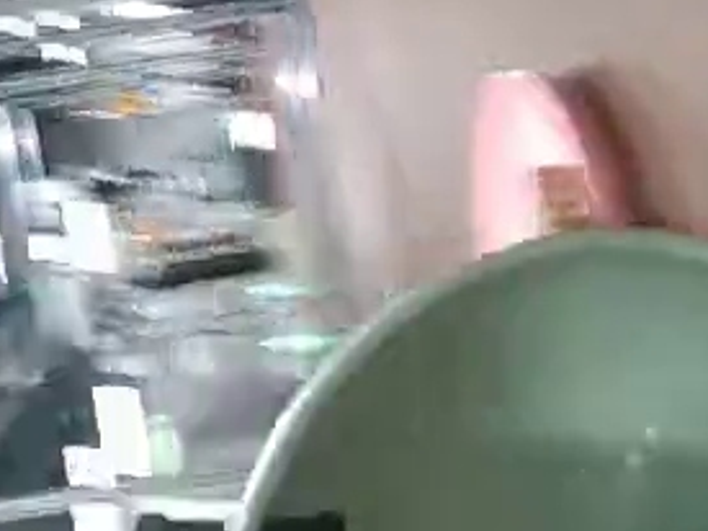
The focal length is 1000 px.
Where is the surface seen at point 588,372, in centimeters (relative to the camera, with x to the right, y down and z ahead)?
(4.0, 1.8, 17.4)

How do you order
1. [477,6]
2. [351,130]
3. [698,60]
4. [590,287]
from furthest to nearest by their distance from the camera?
[351,130] → [477,6] → [698,60] → [590,287]

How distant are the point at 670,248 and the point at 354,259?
5.027 feet

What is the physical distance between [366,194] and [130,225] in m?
2.92

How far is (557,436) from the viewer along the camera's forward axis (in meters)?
0.18

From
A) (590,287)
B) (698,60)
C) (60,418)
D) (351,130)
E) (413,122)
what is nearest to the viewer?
(590,287)

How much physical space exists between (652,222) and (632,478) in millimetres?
262

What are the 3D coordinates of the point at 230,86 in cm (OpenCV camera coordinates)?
(-51.2, -73.8, 408.2)

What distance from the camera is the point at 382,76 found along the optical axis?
106.5 cm

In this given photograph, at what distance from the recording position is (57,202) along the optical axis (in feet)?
13.34

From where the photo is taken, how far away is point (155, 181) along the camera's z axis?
4135 mm

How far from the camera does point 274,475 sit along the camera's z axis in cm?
14.0

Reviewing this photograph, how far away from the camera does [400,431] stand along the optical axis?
0.554 feet

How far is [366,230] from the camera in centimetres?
144.9

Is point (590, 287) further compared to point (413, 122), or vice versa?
point (413, 122)

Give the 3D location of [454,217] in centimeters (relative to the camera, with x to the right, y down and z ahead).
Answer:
(8.2, -3.9, 82.6)

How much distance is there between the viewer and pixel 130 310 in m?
3.64

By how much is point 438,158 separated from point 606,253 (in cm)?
71.4

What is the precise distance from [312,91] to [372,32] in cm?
78.3

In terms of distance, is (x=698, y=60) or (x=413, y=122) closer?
(x=698, y=60)

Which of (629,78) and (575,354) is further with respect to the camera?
(629,78)

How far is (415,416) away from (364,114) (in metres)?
1.10

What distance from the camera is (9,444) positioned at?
11.370ft
